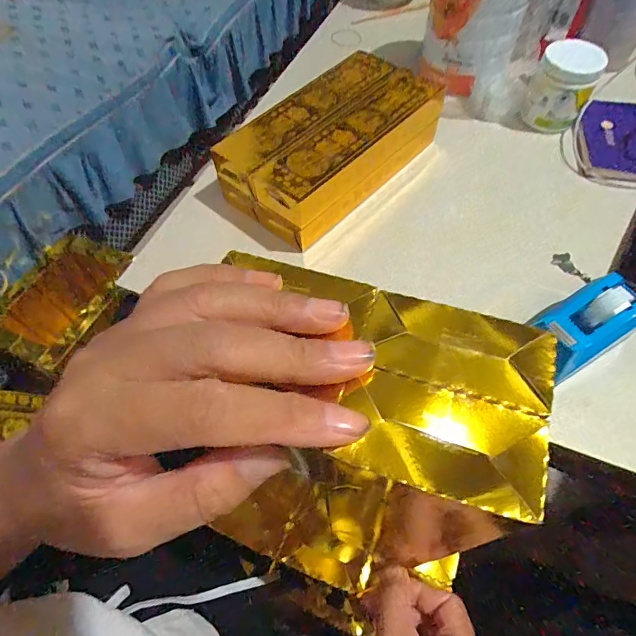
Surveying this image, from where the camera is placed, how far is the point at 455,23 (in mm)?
560

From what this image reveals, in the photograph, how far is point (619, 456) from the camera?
1.163ft

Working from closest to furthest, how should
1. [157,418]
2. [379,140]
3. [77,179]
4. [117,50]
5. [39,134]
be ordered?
[157,418], [379,140], [39,134], [77,179], [117,50]

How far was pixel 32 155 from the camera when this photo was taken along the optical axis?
78.5 cm

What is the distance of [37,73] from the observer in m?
0.881

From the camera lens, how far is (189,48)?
3.456 ft

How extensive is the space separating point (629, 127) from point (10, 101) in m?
1.054

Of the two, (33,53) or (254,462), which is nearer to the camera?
(254,462)

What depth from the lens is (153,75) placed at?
1.080 m

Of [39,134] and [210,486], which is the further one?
[39,134]

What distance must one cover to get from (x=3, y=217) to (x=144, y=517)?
872mm

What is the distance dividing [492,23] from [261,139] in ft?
1.094

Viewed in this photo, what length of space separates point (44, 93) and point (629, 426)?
1120mm

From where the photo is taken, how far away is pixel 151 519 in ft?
0.463

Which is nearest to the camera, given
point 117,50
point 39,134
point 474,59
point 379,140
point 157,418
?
point 157,418

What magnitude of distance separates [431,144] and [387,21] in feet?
1.189

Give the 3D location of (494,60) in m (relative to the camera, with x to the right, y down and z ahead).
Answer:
(0.239, -0.348, 0.575)

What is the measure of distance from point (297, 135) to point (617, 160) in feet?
1.342

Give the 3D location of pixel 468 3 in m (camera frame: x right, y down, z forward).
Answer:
(0.187, -0.392, 0.531)

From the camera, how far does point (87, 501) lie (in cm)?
14.0

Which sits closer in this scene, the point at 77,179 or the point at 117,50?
the point at 77,179

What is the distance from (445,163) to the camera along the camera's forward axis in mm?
542

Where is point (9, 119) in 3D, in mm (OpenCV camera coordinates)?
(-590, -379, 805)
